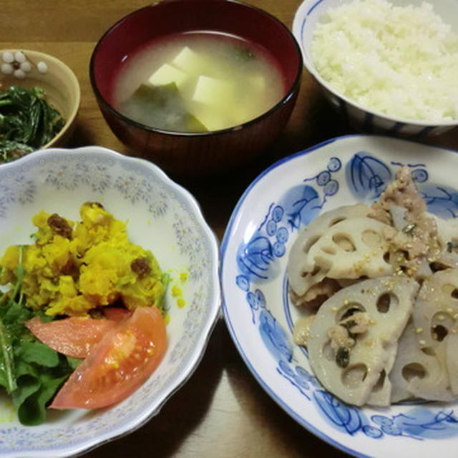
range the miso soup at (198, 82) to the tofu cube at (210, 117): 3 cm
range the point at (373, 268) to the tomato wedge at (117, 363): 13 cm
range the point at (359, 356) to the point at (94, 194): 16 cm
